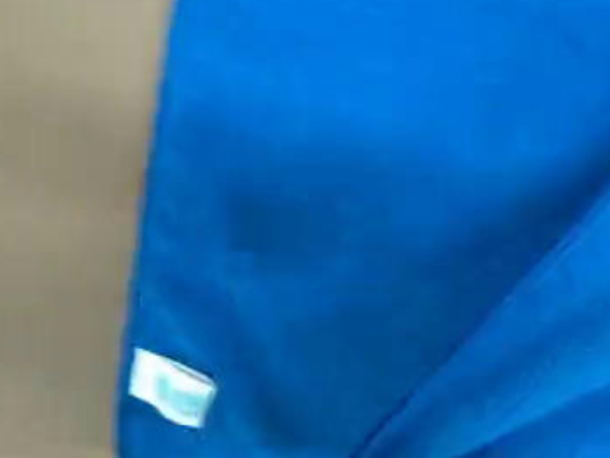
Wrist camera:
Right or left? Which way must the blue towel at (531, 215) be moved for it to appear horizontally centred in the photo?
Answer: Left.
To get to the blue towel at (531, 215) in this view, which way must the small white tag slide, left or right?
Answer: Right.
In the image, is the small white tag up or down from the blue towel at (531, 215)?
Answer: Down.
